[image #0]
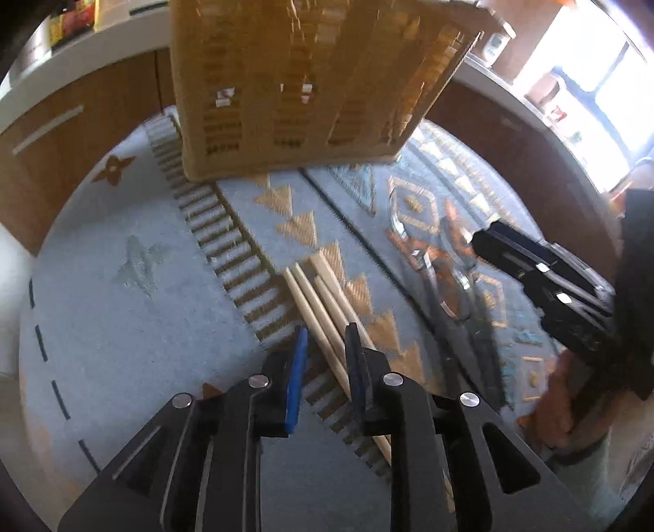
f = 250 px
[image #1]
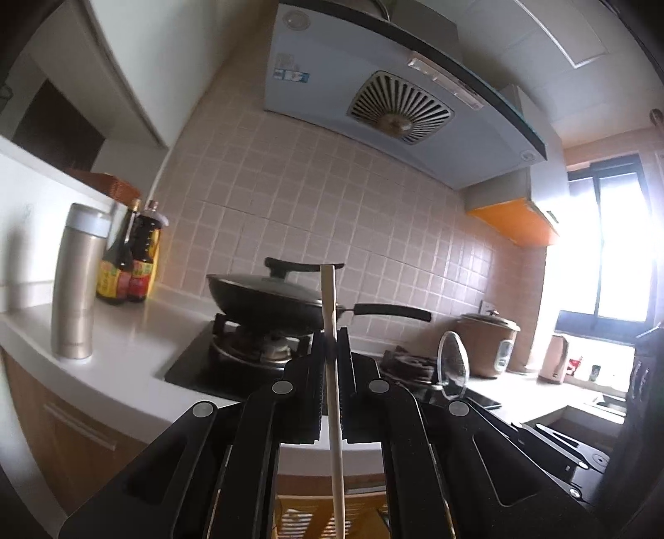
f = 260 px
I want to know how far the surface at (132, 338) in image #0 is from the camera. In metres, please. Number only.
0.104
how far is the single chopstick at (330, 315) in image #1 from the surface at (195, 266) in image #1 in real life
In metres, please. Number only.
0.759
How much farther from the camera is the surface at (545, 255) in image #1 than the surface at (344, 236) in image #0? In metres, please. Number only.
0.872
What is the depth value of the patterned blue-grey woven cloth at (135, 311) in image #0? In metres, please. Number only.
0.110
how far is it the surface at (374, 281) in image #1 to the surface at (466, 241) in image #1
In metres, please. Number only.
0.511
